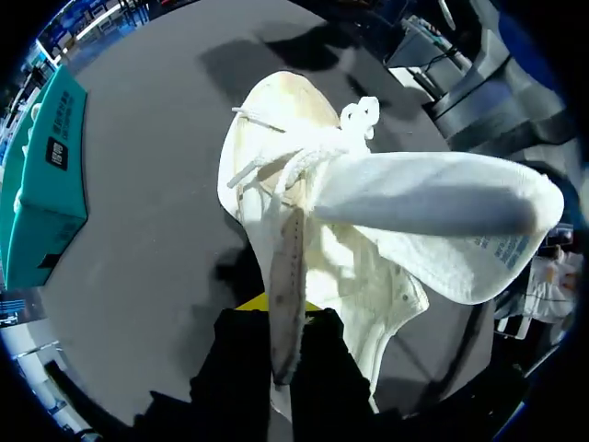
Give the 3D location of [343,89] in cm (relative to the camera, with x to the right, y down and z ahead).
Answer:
(8.9, -20.3, 24.7)

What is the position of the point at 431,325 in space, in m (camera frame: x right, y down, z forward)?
(0.236, 0.173, 0.216)

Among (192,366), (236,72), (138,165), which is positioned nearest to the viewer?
(192,366)

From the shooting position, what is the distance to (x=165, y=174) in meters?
0.20

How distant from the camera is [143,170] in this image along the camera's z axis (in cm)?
20.2

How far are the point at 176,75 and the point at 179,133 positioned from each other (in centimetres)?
14.0

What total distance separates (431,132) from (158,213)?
1.485ft

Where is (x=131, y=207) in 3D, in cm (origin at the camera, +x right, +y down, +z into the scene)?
(-20.3, -1.5, 19.5)

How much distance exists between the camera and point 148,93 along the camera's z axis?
214 mm

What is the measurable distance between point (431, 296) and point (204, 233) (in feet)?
1.08

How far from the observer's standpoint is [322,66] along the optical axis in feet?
0.82

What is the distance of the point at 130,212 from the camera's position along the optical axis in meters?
0.19

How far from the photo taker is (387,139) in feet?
0.80

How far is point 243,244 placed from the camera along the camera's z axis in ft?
0.68

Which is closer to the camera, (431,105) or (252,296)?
(252,296)

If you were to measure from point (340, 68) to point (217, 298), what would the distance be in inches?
15.51

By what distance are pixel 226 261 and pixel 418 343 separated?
317mm

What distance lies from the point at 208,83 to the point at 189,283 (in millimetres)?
282

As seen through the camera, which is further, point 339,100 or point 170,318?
point 339,100

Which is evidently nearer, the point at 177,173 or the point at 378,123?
the point at 177,173

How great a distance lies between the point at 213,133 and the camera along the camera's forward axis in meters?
0.22

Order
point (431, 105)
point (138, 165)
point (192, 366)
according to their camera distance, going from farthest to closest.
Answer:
point (431, 105)
point (138, 165)
point (192, 366)

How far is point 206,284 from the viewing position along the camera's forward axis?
0.645ft
